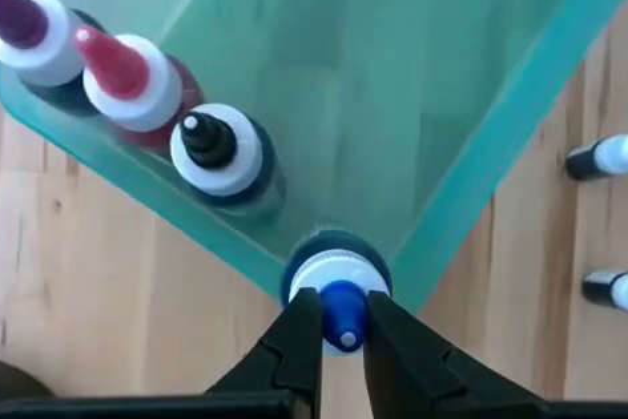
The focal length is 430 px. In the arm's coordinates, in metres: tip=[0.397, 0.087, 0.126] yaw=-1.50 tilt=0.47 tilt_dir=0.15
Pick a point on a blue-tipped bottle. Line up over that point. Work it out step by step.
Blue-tipped bottle: pixel (339, 287)
Spot straight below the gripper: (352, 314)
Offset right in the image: about -0.003 m
Offset up in the image: about 0.007 m
Image right, in the arm's axes = (cos(yaw), sin(yaw)) = (cos(-1.50), sin(-1.50)) = (0.071, -0.997)
Image up, in the arm's axes = (-sin(yaw), cos(yaw)) = (0.997, 0.071)
Move = offset right * image right + offset up * image up = -0.003 * (0.071, -0.997) + 0.007 * (0.997, 0.071) = (0.007, 0.003) m
Goal = tip + move = (0.397, 0.087) + (0.007, 0.003) = (0.404, 0.090) m
Length of the move = sqrt(0.007^2 + 0.003^2) = 0.008 m
Lined up already (within 0.02 m)? 0.008 < 0.02, so yes
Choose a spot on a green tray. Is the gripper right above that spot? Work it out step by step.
Green tray: pixel (417, 117)
Spot straight below the gripper: (352, 314)
Offset right in the image: about 0.041 m
Offset up in the image: about 0.099 m
Image right, in the arm's axes = (cos(yaw), sin(yaw)) = (cos(-1.50), sin(-1.50)) = (0.071, -0.997)
Image up, in the arm's axes = (-sin(yaw), cos(yaw)) = (0.997, 0.071)
Move = offset right * image right + offset up * image up = 0.041 * (0.071, -0.997) + 0.099 * (0.997, 0.071) = (0.102, -0.034) m
Goal = tip + move = (0.397, 0.087) + (0.102, -0.034) = (0.499, 0.053) m
Length of the move = sqrt(0.102^2 + (-0.034)^2) = 0.108 m
Lined up (within 0.02 m)? 0.108 >= 0.02, so no
